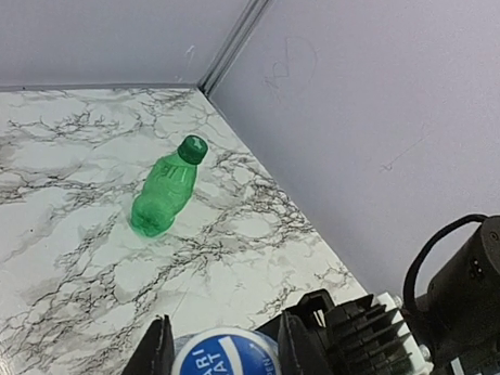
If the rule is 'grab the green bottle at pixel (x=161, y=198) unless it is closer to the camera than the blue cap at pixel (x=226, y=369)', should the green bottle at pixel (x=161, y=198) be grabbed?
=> Yes
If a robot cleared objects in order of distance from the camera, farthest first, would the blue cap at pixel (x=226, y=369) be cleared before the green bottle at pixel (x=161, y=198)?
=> No
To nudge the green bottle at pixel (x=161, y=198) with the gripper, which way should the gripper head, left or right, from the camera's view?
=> Left
